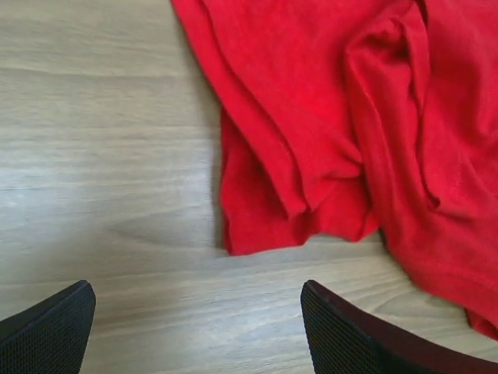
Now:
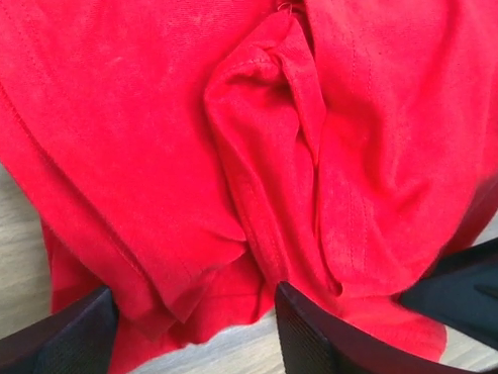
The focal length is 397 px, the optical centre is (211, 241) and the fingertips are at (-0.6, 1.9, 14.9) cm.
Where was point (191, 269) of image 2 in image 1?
[323, 166]
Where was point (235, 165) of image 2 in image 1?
[361, 102]
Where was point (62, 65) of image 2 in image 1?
[250, 26]
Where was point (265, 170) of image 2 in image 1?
[382, 108]
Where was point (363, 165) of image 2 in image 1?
[460, 115]
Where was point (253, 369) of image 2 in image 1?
[353, 282]
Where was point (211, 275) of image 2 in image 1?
[333, 184]
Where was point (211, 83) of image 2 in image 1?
[351, 40]
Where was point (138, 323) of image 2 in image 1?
[281, 199]
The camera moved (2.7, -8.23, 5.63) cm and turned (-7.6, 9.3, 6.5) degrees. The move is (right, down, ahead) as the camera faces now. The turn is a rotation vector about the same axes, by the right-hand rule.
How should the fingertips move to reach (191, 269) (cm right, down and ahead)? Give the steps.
Match in image 1: (323, 166)
Lens distortion: small
With the camera's turn undone = (323, 166) rotated by (7.6, -9.3, -6.5) degrees = (247, 104)
Shift in y = 104 - 269 = -165 px
Pixels from centre = 104 - 241 = -137 px
Depth = (focal length * move down - pixels from centre * move ahead) / shift = (397 * (-8.23) - (-137) * 5.63) / (-165) = (-3267.31 - (-771.31)) / (-165) = -2496 / (-165) = 15.1 cm
Right of the camera = (x - centre x) * depth / focal length = (191 - 211) * 15.1 / 397 = -0.8 cm
Down from the camera = (y - centre y) * depth / focal length = (269 - 241) * 15.1 / 397 = 1.1 cm
From the fingertips = (right, down, depth) - fingertips = (-0.8, 1.1, 15.1) - (-0.6, 1.9, 14.9) = (-0.2, -0.8, 0.2) cm
Between the fingers? maybe
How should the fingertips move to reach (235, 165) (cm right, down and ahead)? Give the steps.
Match in image 1: (361, 102)
Lens distortion: small
With the camera's turn undone = (361, 102) rotated by (7.6, -9.3, -6.5) degrees = (278, 34)
Shift in y = 34 - 165 = -131 px
Pixels from centre = 34 - 241 = -207 px
Depth = (focal length * move down - pixels from centre * move ahead) / shift = (397 * (-8.23) - (-207) * 5.63) / (-131) = (-3267.31 - (-1165.41)) / (-131) = -2101.9 / (-131) = 16.0 cm
Right of the camera = (x - centre x) * depth / focal length = (235 - 211) * 16.0 / 397 = 1.0 cm
Down from the camera = (y - centre y) * depth / focal length = (165 - 241) * 16.0 / 397 = -3.1 cm
From the fingertips = (right, down, depth) - fingertips = (1.0, -3.1, 16.0) - (-0.6, 1.9, 14.9) = (1.6, -5.0, 1.1) cm
Between the fingers? no
